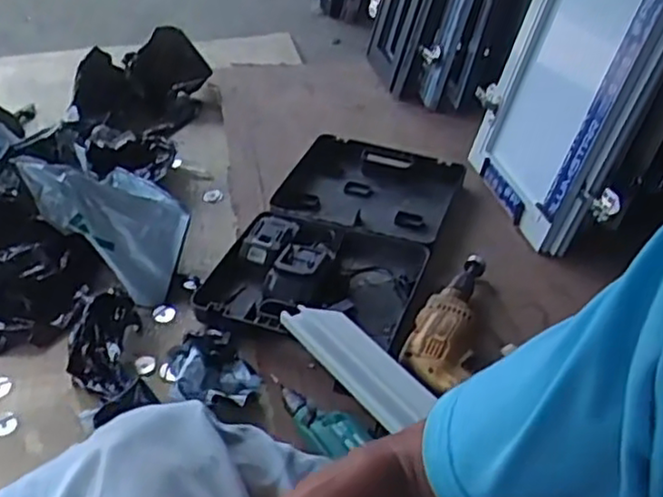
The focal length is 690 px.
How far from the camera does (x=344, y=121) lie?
4.849 ft

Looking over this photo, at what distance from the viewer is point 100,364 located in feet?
3.07

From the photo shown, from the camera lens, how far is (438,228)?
47.80 inches

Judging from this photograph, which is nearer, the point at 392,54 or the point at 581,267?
the point at 581,267

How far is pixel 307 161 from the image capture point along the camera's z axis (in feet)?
4.52

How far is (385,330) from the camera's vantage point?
1.05 meters

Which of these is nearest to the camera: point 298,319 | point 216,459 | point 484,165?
point 216,459

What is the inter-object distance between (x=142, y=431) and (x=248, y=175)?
37.72 inches

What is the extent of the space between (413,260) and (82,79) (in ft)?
2.84

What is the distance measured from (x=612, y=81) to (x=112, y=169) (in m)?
0.87

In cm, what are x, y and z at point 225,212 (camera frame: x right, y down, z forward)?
(-20.4, -6.9, 132.4)

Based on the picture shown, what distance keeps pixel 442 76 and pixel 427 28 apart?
0.375 feet

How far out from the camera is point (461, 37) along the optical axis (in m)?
1.50

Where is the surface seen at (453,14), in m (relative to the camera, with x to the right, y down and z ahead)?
(0.264, -0.507, 1.495)

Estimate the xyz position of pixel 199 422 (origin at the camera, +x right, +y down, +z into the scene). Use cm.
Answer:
(-9.2, 12.1, 47.9)

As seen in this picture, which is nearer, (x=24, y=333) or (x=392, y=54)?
(x=24, y=333)

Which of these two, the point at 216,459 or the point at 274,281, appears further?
the point at 274,281

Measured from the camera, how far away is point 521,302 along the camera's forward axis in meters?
1.09

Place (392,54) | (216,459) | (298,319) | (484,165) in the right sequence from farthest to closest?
1. (392,54)
2. (484,165)
3. (298,319)
4. (216,459)

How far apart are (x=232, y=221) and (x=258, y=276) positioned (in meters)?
0.21

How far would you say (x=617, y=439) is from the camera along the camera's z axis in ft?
0.94

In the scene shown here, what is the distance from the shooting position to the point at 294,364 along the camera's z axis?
1.01 meters

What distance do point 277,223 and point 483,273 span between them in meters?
0.36
